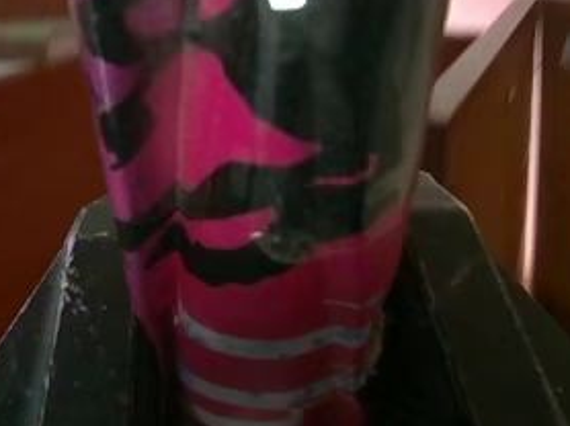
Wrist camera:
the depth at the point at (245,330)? 62 millimeters
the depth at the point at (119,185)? 60 millimeters
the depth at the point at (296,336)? 62 millimeters
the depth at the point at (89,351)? 63 millimeters
